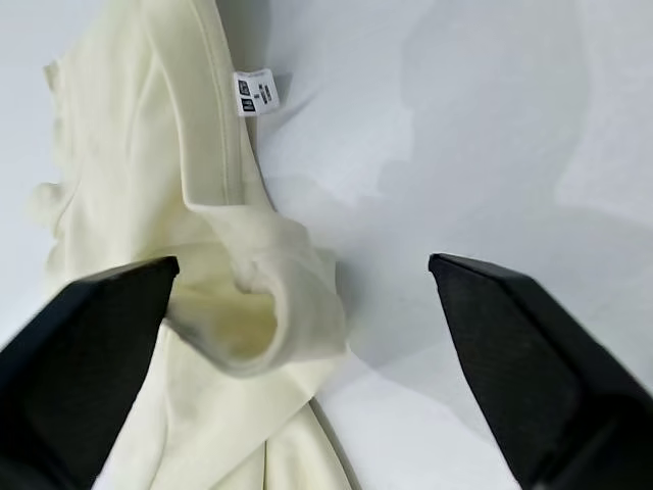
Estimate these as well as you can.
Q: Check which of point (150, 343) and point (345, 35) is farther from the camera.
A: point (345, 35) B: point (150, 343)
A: A
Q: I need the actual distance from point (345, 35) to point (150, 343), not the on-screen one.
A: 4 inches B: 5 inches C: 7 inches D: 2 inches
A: B
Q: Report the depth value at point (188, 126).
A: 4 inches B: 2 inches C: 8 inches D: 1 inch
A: A
